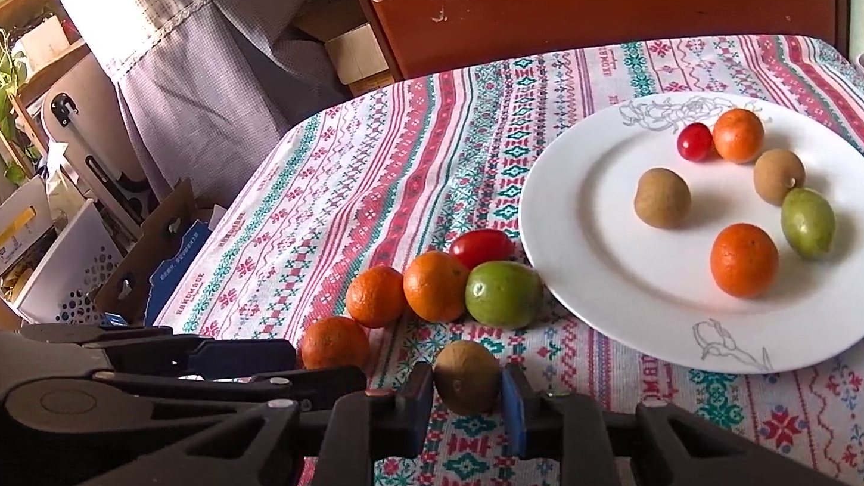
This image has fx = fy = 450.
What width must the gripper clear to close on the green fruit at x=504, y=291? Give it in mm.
That'd be about 32 millimeters.

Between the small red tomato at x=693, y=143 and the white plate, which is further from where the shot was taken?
It would be the small red tomato.

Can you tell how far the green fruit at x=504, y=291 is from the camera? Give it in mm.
Looks like 178 millimeters.

